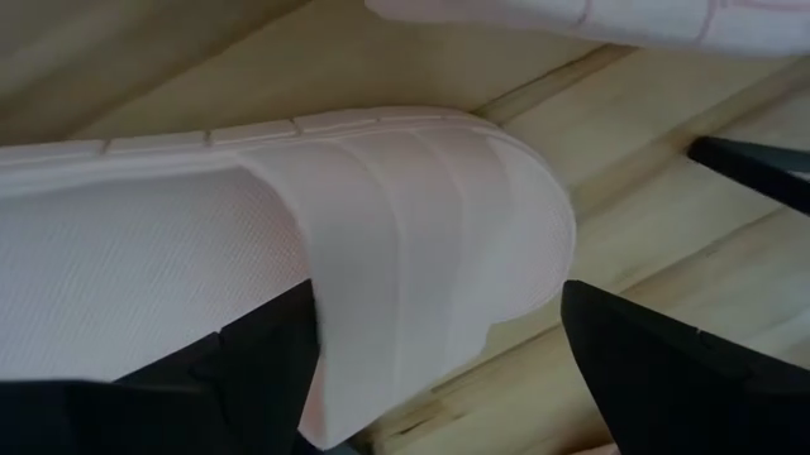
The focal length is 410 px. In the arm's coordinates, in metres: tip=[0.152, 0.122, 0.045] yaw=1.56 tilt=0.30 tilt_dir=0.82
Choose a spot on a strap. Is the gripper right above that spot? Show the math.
Strap: pixel (418, 228)
Where the gripper would land: (430, 270)
Error right in the picture: about -0.003 m
Error up in the picture: about 0.015 m
Picture right, in the arm's axes = (cos(yaw), sin(yaw)) = (cos(1.56), sin(1.56)) = (0.011, 1.000)
Picture up, in the arm's axes = (-sin(yaw), cos(yaw)) = (-1.000, 0.011)
Move = error right * picture right + error up * picture up = -0.003 * (0.011, 1.000) + 0.015 * (-1.000, 0.011) = (-0.015, -0.003) m
New position = tip + move = (0.152, 0.122) + (-0.015, -0.003) = (0.137, 0.119) m
Distance to move = sqrt((-0.015)^2 + (-0.003)^2) = 0.015 m
Lined up (within 0.02 m)? 0.015 < 0.02, so yes
